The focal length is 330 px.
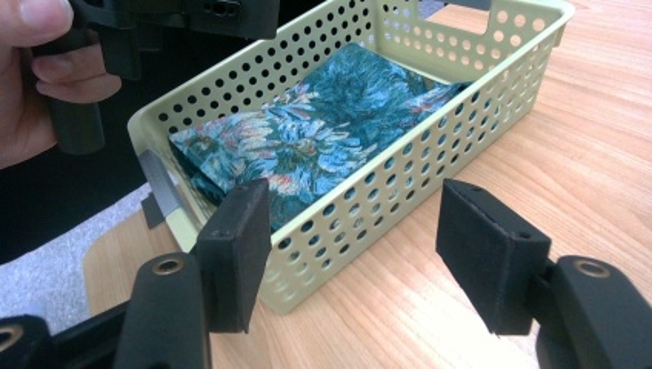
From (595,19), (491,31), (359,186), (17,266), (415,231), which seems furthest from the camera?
(17,266)

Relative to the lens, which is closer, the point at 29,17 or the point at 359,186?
the point at 29,17

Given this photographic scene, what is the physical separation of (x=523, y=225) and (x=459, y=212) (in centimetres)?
1.9

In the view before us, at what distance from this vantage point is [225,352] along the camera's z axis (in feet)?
0.705

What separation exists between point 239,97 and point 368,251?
198 mm

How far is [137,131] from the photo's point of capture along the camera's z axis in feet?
0.869

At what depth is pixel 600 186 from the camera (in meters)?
0.223

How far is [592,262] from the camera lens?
0.220 feet

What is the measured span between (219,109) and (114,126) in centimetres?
66.2

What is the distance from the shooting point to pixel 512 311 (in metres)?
0.075

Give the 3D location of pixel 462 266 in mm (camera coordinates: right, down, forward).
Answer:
(37, 22, 90)

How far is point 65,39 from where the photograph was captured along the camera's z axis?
0.554 ft

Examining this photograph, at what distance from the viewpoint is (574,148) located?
24.7cm

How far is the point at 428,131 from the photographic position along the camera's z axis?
0.200 meters

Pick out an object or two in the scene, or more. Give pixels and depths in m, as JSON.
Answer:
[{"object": "cloth", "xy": [323, 129], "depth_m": 0.294}]

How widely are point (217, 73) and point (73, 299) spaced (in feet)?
3.843

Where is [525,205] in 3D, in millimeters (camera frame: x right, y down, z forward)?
(138, 14, 228)

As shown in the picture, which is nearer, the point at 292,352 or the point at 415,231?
the point at 292,352
